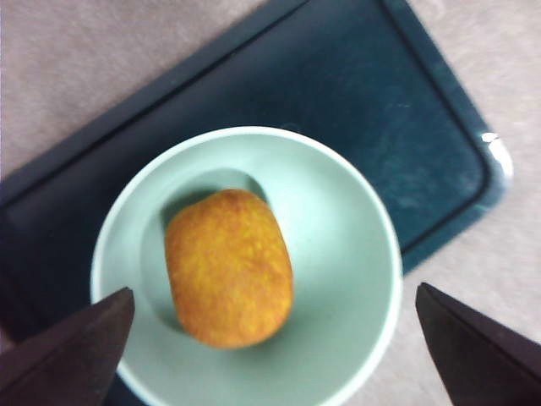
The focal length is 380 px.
Report the horizontal and vertical correction that brings the gripper in line with the pale teal bowl near (x=338, y=194). No need to be exact.
I'd say 1 inch right and 0 inches up.
need to line the fingers up with the orange-brown fruit near (x=229, y=266), which way, left or right?
Left, as far as I can tell.
Still short of the orange-brown fruit near (x=229, y=266) after the jaws advance 2.1 inches straight ahead? (yes/no)
no
